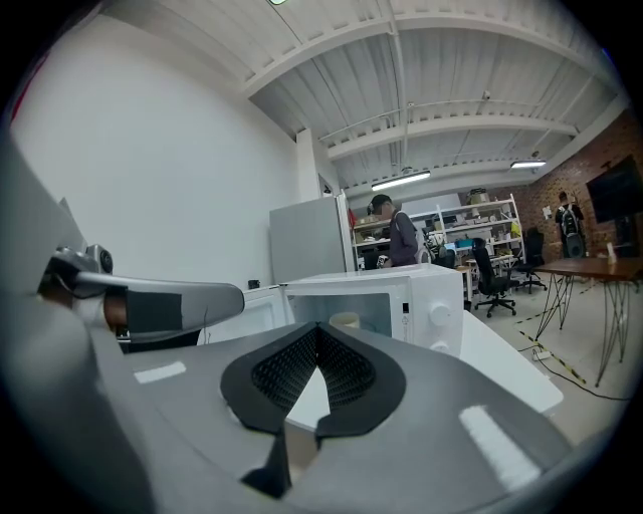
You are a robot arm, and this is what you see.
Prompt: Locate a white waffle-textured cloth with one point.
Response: No white waffle-textured cloth in view

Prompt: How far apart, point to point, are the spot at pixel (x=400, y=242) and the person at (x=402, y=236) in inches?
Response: Roughly 2.1 inches

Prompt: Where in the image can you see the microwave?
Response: (x=434, y=302)

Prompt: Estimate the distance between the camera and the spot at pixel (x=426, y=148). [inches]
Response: Roughly 77.5 inches

